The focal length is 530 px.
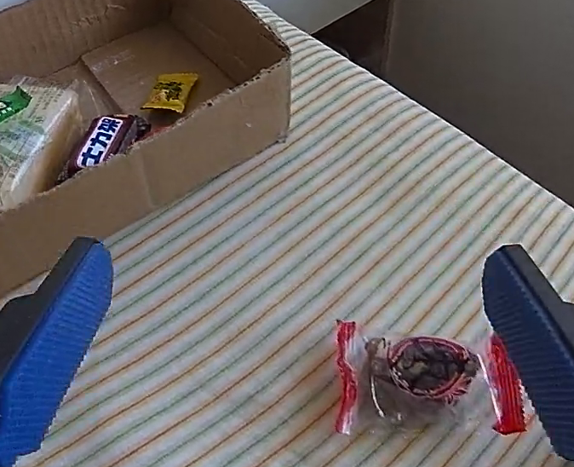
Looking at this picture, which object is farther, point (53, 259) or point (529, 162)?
point (529, 162)

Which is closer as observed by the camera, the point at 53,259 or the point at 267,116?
the point at 53,259

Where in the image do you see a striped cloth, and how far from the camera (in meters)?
(375, 182), 0.302 meters

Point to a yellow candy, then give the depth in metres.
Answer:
(171,90), 0.324 metres

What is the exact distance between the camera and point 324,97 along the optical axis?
13.46 inches

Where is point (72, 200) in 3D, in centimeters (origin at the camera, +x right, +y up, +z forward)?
(-10.1, 1.2, 23.5)

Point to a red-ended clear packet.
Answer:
(418, 374)

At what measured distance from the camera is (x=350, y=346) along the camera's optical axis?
0.238 meters

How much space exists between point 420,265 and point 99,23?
282mm

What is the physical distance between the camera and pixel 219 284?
267 mm

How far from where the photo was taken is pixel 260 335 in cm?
25.1

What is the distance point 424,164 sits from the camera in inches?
12.08

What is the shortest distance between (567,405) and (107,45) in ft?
1.249

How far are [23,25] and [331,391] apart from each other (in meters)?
0.307

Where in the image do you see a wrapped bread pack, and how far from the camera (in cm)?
(1, 157), 25.2 cm

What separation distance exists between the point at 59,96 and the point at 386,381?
0.229 meters

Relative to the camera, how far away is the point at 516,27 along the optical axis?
57.5 cm

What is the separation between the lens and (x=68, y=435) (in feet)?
0.709

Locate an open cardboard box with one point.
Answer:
(205, 135)

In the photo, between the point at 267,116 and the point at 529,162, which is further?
the point at 529,162

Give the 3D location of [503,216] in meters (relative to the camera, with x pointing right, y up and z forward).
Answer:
(0.124, 0.005, 0.285)

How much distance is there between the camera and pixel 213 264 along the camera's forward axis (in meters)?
0.272
